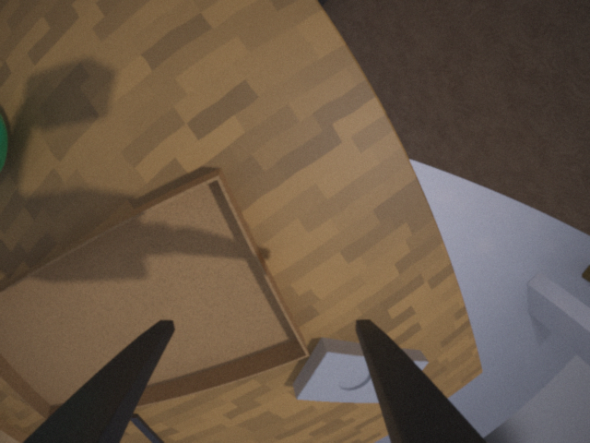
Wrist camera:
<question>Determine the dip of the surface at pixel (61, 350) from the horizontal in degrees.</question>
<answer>0 degrees</answer>
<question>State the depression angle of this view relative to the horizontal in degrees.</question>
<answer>67 degrees</answer>
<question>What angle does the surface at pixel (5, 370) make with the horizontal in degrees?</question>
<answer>90 degrees</answer>
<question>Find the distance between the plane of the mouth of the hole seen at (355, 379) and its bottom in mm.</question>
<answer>3 millimetres</answer>
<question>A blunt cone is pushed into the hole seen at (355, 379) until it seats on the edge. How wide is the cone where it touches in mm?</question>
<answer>27 millimetres</answer>
